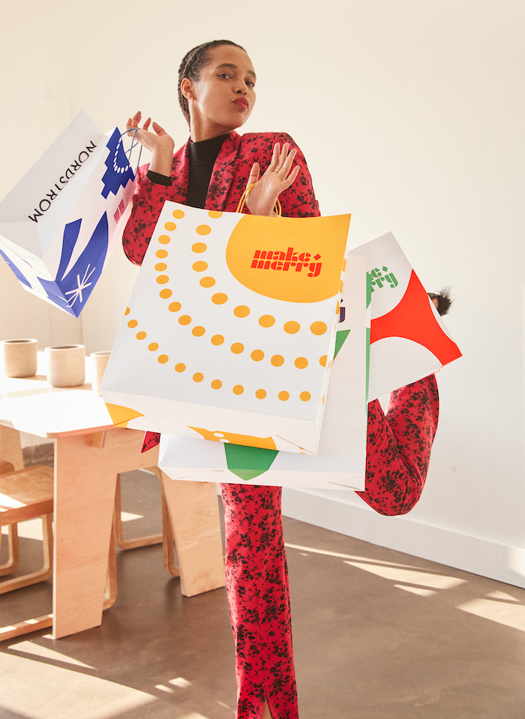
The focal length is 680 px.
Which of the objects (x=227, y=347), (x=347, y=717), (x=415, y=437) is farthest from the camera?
(x=347, y=717)

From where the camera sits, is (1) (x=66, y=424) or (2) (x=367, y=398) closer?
(2) (x=367, y=398)

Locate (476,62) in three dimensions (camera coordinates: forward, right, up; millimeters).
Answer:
(2250, 711, 985)

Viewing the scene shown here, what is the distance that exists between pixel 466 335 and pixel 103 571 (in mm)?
1438

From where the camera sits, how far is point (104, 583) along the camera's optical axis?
202 centimetres

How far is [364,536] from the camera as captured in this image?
2.70 meters

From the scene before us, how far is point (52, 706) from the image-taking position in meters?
1.64

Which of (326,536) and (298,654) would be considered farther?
(326,536)

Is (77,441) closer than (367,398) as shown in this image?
No

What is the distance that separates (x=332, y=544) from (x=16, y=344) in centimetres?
140

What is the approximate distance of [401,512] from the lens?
1247mm

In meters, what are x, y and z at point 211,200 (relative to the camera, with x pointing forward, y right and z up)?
(1.29, -0.10, 0.30)

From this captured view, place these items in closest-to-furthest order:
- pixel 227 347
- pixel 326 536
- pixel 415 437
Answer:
pixel 227 347, pixel 415 437, pixel 326 536

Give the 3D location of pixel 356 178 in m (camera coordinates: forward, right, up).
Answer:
(2.67, 0.37, 0.71)

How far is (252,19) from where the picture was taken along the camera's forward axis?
2.95 m

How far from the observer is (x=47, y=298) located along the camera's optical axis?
3.98ft

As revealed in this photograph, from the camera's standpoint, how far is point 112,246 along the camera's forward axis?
1.26 meters

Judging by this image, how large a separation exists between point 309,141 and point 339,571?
1717mm

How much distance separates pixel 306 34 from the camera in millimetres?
2756

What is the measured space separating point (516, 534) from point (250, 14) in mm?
2380

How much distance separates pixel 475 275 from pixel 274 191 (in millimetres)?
1429

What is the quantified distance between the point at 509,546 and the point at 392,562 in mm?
418

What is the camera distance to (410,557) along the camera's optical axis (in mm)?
2523
